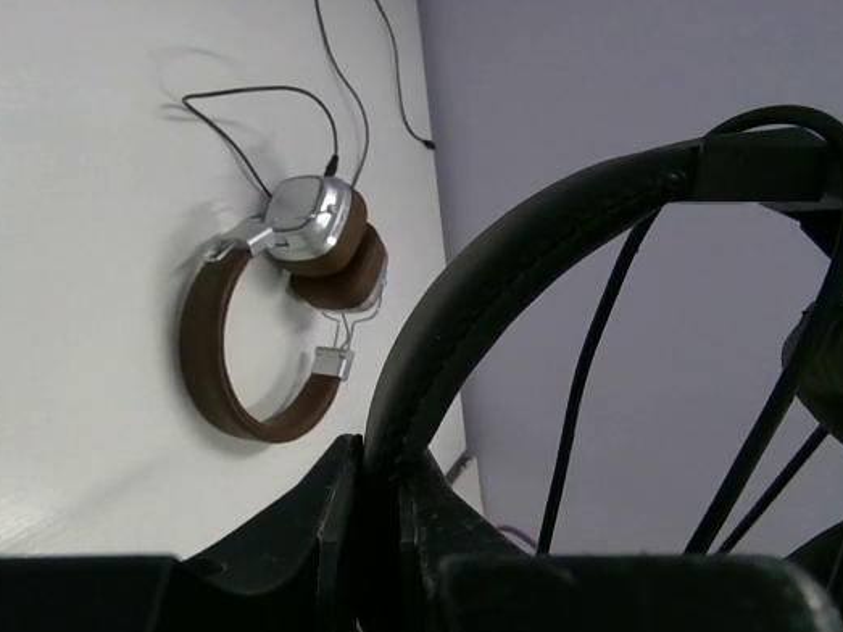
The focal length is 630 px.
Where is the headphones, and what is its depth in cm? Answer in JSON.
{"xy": [313, 231], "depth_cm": 44.6}
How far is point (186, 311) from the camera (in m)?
0.40
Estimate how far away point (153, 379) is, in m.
0.38
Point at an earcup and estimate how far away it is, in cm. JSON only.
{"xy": [342, 291], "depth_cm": 48.5}
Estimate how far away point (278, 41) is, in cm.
49.8
